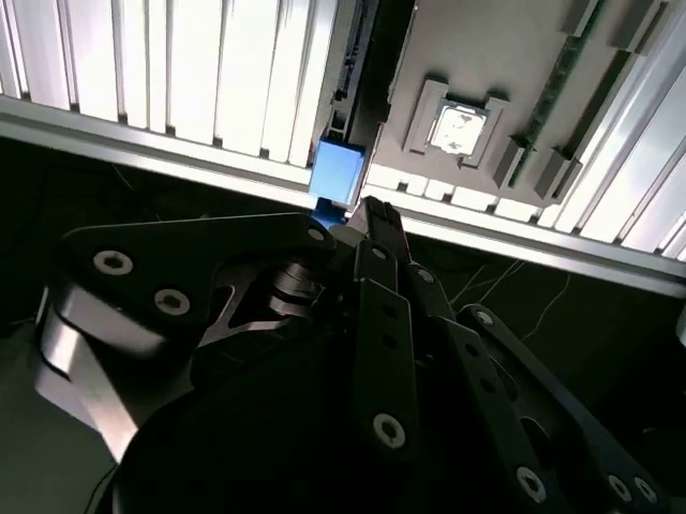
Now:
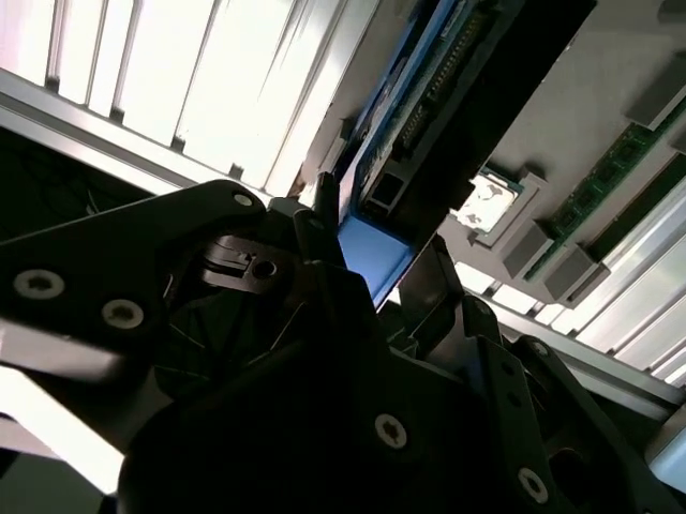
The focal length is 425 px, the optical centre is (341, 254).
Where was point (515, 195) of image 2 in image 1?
[483, 118]
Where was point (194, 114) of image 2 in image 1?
[224, 115]
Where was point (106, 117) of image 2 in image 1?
[163, 133]
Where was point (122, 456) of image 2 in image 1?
on the gripper
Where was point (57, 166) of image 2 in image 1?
[126, 200]
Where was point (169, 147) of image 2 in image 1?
[211, 145]
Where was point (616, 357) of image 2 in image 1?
[624, 244]
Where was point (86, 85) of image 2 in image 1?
[145, 112]
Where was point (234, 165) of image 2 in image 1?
[262, 149]
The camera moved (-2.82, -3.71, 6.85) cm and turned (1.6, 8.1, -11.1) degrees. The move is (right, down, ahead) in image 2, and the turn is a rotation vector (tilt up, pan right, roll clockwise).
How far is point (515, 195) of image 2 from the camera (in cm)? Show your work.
In image 1: (483, 118)
Lens distortion: small
Without the rotation = (483, 118) rotated by (-1.6, -8.1, 11.1) degrees = (439, 159)
Shift in x = 439 - 515 = -76 px
Pixels from centre = 439 - 341 = 98 px
Depth = (focal length * move right - pixels from centre * move ahead) / shift = (425 * (-2.82) - 98 * 6.85) / (-76) = (-1198.5 - 671.3) / (-76) = -1869.8 / (-76) = 24.6 cm
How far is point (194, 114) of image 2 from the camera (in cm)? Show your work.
In image 1: (224, 115)
Lens distortion: small
Without the rotation = (224, 115) rotated by (-1.6, -8.1, 11.1) degrees = (188, 95)
Shift in y = 95 - 114 = -19 px
Pixels from centre = 95 - 254 = -159 px
Depth = (focal length * move down - pixels from centre * move ahead) / shift = (425 * (-3.71) - (-159) * 6.85) / (-19) = (-1576.75 - (-1089.15)) / (-19) = -487.6 / (-19) = 25.7 cm
